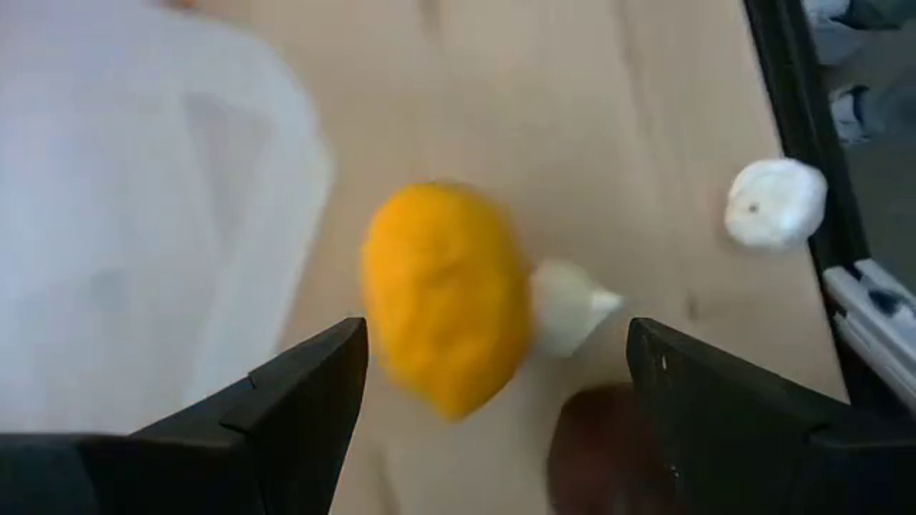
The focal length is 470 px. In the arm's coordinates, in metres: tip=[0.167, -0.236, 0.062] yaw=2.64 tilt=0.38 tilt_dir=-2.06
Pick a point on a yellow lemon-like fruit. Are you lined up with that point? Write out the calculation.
Yellow lemon-like fruit: pixel (445, 315)
Where the gripper would land: (496, 328)
Offset right in the image: about -0.015 m
Offset up in the image: about 0.004 m
Image right, in the arm's axes = (cos(yaw), sin(yaw)) = (cos(2.64), sin(2.64)) = (-0.877, 0.481)
Image up, in the arm's axes = (-sin(yaw), cos(yaw)) = (-0.481, -0.877)
Move = offset right * image right + offset up * image up = -0.015 * (-0.877, 0.481) + 0.004 * (-0.481, -0.877) = (0.011, -0.011) m
Goal = tip + move = (0.167, -0.236) + (0.011, -0.011) = (0.178, -0.247) m
Length of the move = sqrt(0.011^2 + (-0.011)^2) = 0.016 m
Lined up (within 0.02 m)? 0.016 < 0.02, so yes
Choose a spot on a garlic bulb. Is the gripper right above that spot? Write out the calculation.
Garlic bulb: pixel (775, 203)
Where the gripper would land: (496, 328)
Offset right in the image: about 0.098 m
Offset up in the image: about 0.040 m
Image right, in the arm's axes = (cos(yaw), sin(yaw)) = (cos(2.64), sin(2.64)) = (-0.877, 0.481)
Image up, in the arm's axes = (-sin(yaw), cos(yaw)) = (-0.481, -0.877)
Move = offset right * image right + offset up * image up = 0.098 * (-0.877, 0.481) + 0.040 * (-0.481, -0.877) = (-0.105, 0.012) m
Goal = tip + move = (0.167, -0.236) + (-0.105, 0.012) = (0.062, -0.224) m
Length of the move = sqrt((-0.105)^2 + 0.012^2) = 0.106 m
Lined up (within 0.02 m)? 0.106 >= 0.02, so no
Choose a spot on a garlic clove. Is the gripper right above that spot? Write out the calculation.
Garlic clove: pixel (574, 303)
Where the gripper would land: (496, 328)
Offset right in the image: about 0.034 m
Offset up in the image: about 0.004 m
Image right, in the arm's axes = (cos(yaw), sin(yaw)) = (cos(2.64), sin(2.64)) = (-0.877, 0.481)
Image up, in the arm's axes = (-sin(yaw), cos(yaw)) = (-0.481, -0.877)
Move = offset right * image right + offset up * image up = 0.034 * (-0.877, 0.481) + 0.004 * (-0.481, -0.877) = (-0.032, 0.013) m
Goal = tip + move = (0.167, -0.236) + (-0.032, 0.013) = (0.135, -0.223) m
Length of the move = sqrt((-0.032)^2 + 0.013^2) = 0.035 m
Lined up (within 0.02 m)? 0.035 >= 0.02, so no
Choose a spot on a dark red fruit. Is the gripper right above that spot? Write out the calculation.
Dark red fruit: pixel (616, 451)
Where the gripper would land: (496, 328)
Offset right in the image: about 0.038 m
Offset up in the image: about -0.040 m
Image right, in the arm's axes = (cos(yaw), sin(yaw)) = (cos(2.64), sin(2.64)) = (-0.877, 0.481)
Image up, in the arm's axes = (-sin(yaw), cos(yaw)) = (-0.481, -0.877)
Move = offset right * image right + offset up * image up = 0.038 * (-0.877, 0.481) + (-0.040) * (-0.481, -0.877) = (-0.014, 0.053) m
Goal = tip + move = (0.167, -0.236) + (-0.014, 0.053) = (0.153, -0.183) m
Length of the move = sqrt((-0.014)^2 + 0.053^2) = 0.055 m
Lined up (within 0.02 m)? 0.055 >= 0.02, so no
